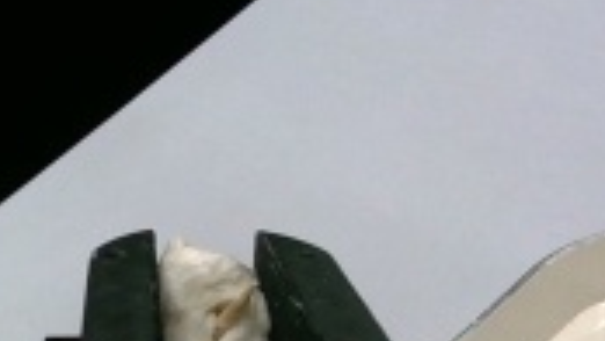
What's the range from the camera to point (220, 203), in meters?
It's 0.356 meters away.

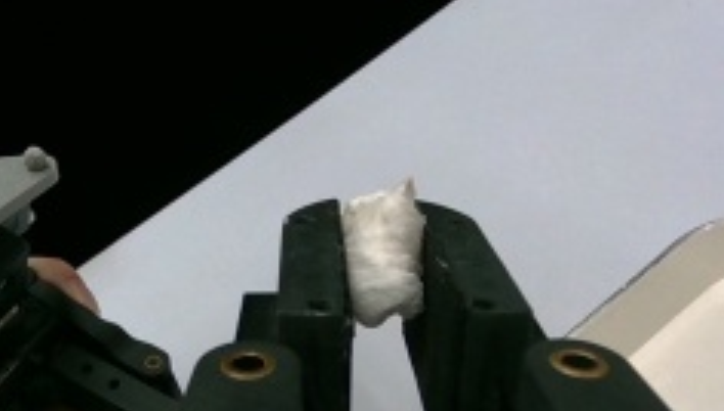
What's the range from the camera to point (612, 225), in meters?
It's 0.268 meters away.

